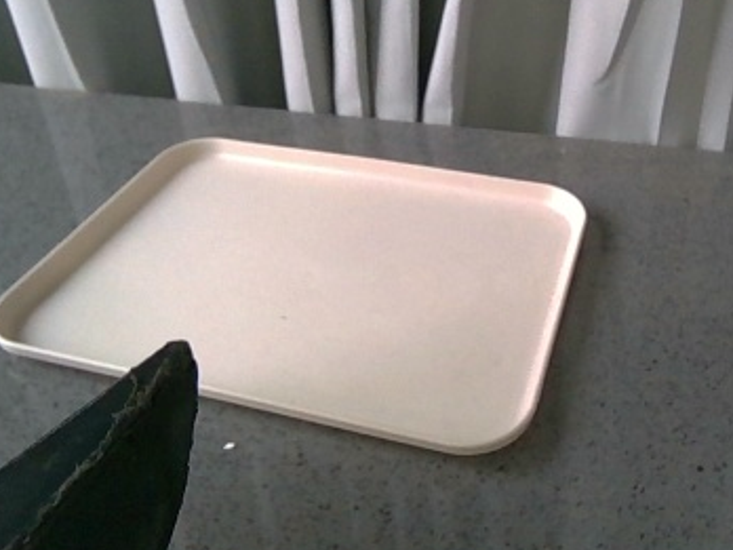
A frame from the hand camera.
The plate at (310, 279) is located 412mm from the end effector's fingertips.
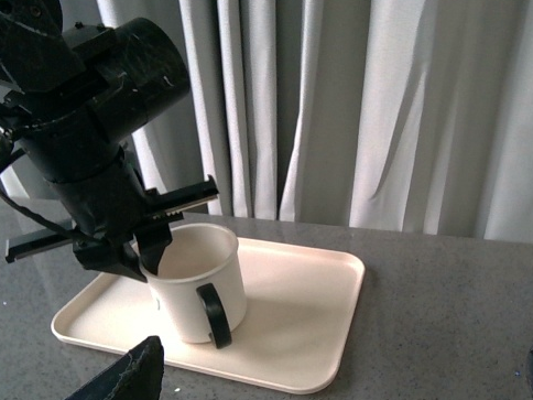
The mug at (191, 288) is located 298mm from the end effector's fingertips.
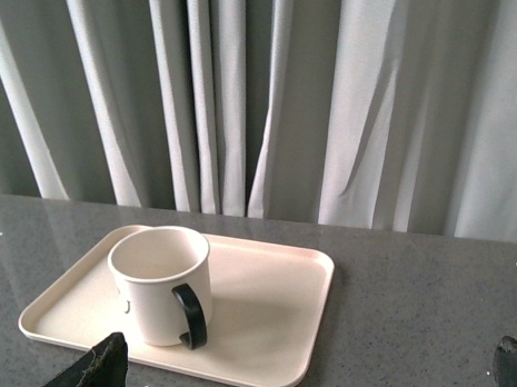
The plate at (265, 311) is located 380mm from the end effector's fingertips.
